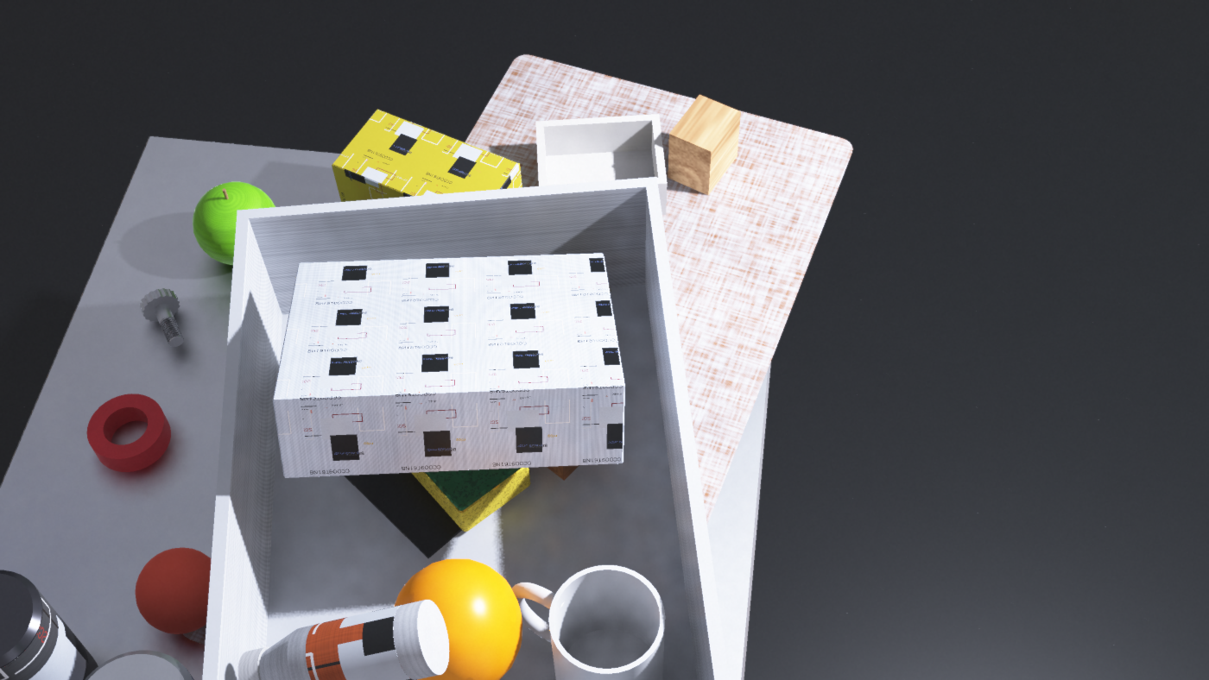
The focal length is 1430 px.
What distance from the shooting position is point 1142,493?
180.3cm

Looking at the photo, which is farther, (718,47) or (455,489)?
(718,47)

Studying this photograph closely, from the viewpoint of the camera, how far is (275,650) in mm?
829

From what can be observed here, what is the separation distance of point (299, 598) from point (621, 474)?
239 mm

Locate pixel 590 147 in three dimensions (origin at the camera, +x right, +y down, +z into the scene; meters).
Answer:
(-0.012, -0.161, 1.192)

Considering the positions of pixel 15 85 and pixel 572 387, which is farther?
pixel 15 85

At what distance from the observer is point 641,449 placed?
1.035 meters

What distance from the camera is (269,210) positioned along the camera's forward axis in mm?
1017

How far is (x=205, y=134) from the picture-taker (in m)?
2.181

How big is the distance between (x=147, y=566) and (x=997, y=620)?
1106 millimetres

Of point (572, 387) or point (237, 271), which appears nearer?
point (572, 387)

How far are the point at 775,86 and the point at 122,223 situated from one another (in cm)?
127.3

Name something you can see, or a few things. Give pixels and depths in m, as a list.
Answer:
- block (704, 144): 1.134 m
- box (449, 366): 0.875 m

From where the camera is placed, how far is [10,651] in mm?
830

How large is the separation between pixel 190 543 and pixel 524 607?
25.5 cm

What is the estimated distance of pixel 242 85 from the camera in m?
2.238

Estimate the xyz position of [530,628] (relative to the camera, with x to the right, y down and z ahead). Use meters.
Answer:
(-0.048, 0.188, 0.929)

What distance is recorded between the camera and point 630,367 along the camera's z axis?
42.35 inches
